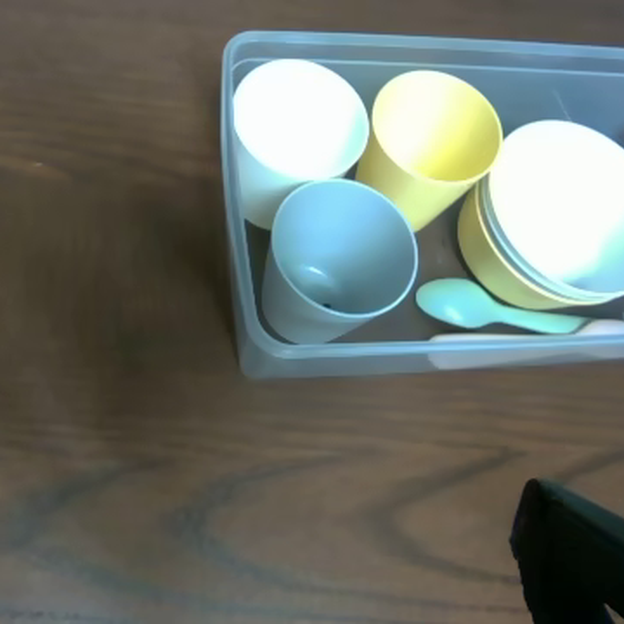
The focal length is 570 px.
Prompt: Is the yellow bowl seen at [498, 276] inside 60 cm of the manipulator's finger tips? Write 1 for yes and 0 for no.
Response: 1

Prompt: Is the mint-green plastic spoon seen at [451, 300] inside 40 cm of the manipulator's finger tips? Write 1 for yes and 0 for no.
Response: 1

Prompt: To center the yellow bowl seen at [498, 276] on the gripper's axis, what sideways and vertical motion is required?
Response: 16.5 cm right, 6.1 cm down

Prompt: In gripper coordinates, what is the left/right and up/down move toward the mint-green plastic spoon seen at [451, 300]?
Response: 14.0 cm right, 8.1 cm down

